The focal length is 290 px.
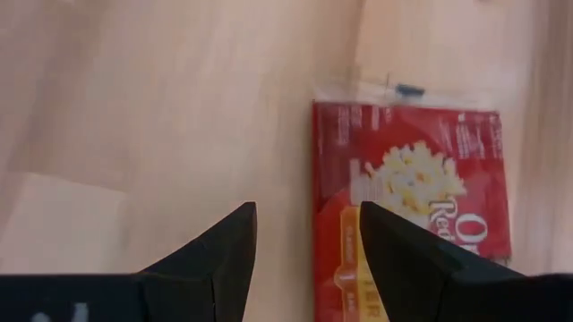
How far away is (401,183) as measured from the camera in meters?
0.138

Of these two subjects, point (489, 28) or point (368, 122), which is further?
point (489, 28)

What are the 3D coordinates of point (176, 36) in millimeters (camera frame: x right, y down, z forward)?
(-53, -63, 143)

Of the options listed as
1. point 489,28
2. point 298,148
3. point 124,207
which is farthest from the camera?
point 489,28

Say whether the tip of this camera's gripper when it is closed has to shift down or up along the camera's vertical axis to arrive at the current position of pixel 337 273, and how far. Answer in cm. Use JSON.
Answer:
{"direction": "down", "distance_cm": 3.1}

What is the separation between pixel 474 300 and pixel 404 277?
0.024m

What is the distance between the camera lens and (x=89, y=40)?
0.135 m

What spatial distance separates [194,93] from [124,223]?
0.067 metres

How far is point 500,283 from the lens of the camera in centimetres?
4.7

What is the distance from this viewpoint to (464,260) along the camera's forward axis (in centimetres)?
6.3

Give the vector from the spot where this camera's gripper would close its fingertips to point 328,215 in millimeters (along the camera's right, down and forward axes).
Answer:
(10, 5, 23)

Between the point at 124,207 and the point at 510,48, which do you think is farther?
the point at 510,48

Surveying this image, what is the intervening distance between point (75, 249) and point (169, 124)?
0.066m

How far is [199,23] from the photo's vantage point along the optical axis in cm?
14.6

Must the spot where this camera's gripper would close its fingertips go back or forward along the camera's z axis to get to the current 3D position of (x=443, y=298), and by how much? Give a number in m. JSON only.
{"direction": "back", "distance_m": 0.049}

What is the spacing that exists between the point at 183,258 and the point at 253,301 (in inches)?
3.25

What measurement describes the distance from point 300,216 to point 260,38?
9.4cm

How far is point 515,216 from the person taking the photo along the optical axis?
168mm

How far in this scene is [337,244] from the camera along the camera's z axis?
13.0cm

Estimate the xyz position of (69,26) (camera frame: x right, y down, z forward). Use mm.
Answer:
(-100, -63, 134)

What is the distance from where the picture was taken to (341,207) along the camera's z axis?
13.3cm

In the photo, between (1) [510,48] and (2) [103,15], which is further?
(1) [510,48]

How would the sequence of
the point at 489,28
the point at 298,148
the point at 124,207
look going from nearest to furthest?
the point at 124,207
the point at 298,148
the point at 489,28

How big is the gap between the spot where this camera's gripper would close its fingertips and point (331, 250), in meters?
0.032

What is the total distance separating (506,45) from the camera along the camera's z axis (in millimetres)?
184

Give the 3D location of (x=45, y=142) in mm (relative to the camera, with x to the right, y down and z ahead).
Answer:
(-103, -9, 124)

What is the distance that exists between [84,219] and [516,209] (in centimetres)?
22.7
